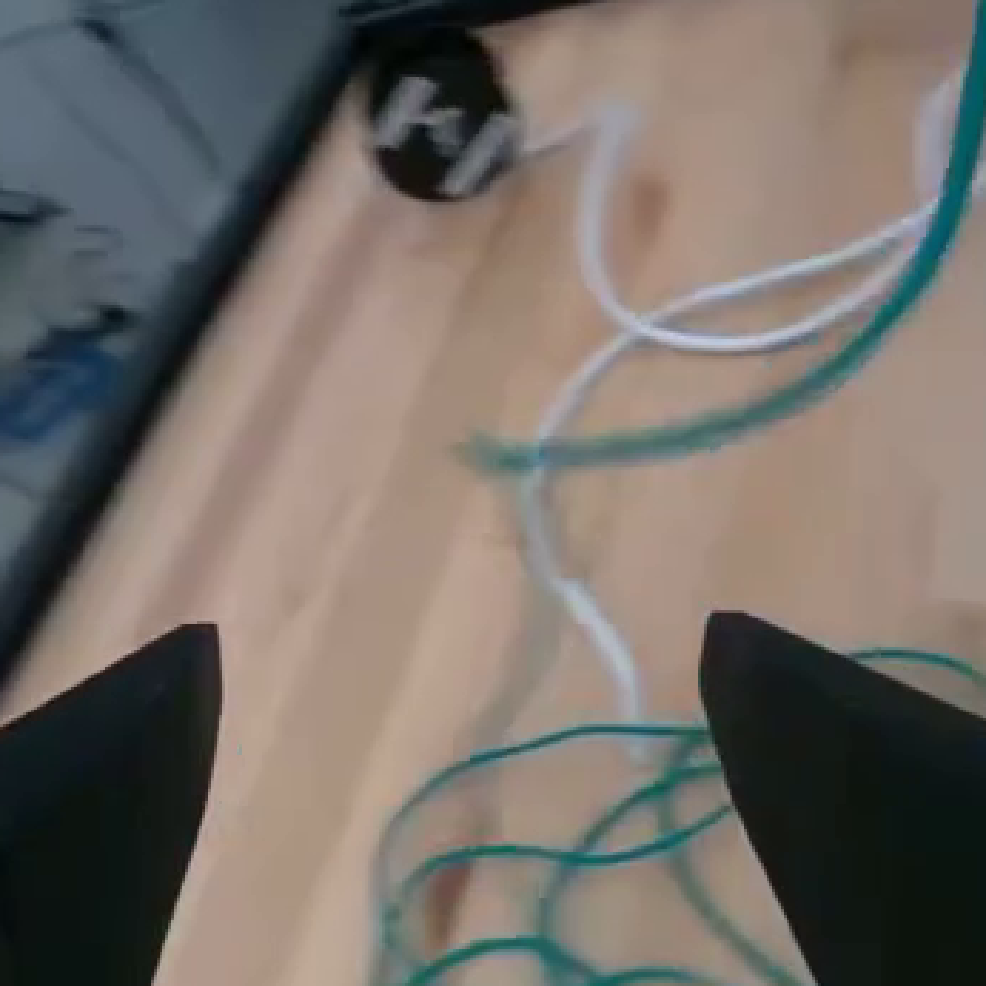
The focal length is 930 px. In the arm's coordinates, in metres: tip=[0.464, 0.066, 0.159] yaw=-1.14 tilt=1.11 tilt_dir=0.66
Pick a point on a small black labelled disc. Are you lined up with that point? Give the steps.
Small black labelled disc: at (445, 132)
Spot straight below the gripper: (713, 979)
Gap right in the picture: about -0.031 m
Gap up in the picture: about 0.331 m
Picture right, in the arm's axes = (cos(yaw), sin(yaw)) = (cos(-1.14), sin(-1.14)) = (0.418, -0.909)
Picture up, in the arm's axes = (-sin(yaw), cos(yaw)) = (0.909, 0.418)
Move = gap right * picture right + gap up * picture up = -0.031 * (0.418, -0.909) + 0.331 * (0.909, 0.418) = (0.288, 0.167) m
New position = tip + move = (0.464, 0.066) + (0.288, 0.167) = (0.752, 0.233) m
Length of the move = sqrt(0.288^2 + 0.167^2) = 0.333 m
Lined up (within 0.02 m)? 0.333 >= 0.02, so no
